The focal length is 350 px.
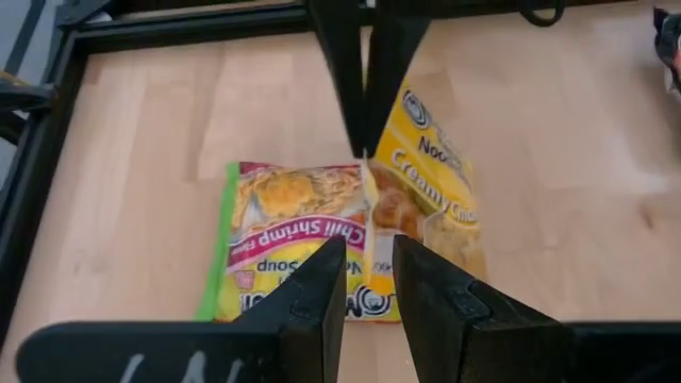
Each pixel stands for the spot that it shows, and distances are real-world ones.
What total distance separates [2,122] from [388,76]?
0.34 m

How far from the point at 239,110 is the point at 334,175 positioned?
12.3 cm

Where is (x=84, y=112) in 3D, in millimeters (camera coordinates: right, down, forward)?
(-234, -75, 309)

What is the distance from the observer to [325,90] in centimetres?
30.5

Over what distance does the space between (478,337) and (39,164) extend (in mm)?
349

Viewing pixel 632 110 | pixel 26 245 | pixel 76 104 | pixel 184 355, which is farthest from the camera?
pixel 76 104

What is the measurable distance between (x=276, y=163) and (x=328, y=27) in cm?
16.9

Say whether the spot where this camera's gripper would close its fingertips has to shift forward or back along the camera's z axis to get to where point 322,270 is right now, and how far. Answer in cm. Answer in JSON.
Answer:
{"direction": "back", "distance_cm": 3.2}

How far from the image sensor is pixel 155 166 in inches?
11.12

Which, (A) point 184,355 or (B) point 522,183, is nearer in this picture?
(A) point 184,355

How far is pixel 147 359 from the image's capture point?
1.40 inches

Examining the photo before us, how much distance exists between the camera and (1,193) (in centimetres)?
25.9

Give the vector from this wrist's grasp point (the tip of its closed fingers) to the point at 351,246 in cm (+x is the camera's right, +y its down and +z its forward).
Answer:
(-0.5, 1.2, 10.1)

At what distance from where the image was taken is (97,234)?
0.26 meters

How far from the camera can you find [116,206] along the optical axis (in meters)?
0.27

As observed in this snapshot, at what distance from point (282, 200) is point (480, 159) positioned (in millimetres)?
157

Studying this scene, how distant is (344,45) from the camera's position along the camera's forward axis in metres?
0.12

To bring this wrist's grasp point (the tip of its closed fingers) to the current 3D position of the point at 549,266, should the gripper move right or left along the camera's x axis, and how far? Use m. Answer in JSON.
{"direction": "right", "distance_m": 0.131}

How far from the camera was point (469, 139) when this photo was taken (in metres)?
0.28

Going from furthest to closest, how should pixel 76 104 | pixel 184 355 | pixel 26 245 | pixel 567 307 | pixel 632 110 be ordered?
pixel 76 104
pixel 632 110
pixel 26 245
pixel 567 307
pixel 184 355

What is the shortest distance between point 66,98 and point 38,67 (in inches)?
1.64

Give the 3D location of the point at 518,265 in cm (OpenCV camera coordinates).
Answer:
(12.1, 4.8, 23.6)

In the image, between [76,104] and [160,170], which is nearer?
[160,170]

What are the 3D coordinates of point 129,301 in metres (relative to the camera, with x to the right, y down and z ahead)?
(-0.150, 0.074, 0.239)

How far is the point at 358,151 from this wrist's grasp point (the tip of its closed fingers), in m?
0.05

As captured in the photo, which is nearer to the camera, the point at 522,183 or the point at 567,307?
the point at 567,307

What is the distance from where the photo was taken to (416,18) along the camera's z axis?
122 millimetres
